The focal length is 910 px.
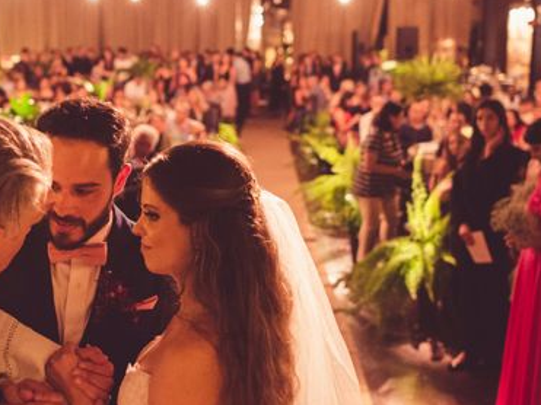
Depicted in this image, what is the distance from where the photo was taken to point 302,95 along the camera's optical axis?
674 inches

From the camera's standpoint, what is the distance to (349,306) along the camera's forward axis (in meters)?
7.32

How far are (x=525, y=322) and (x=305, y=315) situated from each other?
7.95ft

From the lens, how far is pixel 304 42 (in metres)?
23.1

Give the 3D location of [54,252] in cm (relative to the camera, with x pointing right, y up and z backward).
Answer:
(-51, -12, -214)

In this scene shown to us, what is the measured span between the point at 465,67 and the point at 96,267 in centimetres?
1918

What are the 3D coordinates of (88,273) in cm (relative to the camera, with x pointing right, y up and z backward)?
(-44, -17, -217)

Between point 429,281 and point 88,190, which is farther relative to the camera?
point 429,281

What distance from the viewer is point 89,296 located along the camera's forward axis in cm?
218

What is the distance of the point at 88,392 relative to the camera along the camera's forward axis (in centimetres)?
179

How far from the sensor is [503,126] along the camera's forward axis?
578cm

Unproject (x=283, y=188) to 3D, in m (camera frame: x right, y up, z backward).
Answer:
(0.18, 0.19, -12.49)

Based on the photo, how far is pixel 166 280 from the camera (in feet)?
7.78

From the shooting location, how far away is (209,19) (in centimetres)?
2291

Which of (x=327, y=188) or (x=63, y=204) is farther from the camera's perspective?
(x=327, y=188)

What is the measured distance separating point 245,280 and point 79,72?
19.4 metres

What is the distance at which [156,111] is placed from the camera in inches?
417

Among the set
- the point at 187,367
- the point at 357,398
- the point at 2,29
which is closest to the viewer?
the point at 187,367

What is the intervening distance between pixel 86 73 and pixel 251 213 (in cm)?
1927

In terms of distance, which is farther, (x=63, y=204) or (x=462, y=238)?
(x=462, y=238)

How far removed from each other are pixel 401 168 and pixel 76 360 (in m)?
6.41

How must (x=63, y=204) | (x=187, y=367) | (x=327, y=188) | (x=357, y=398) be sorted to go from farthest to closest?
(x=327, y=188)
(x=357, y=398)
(x=63, y=204)
(x=187, y=367)

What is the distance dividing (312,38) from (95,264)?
21437mm
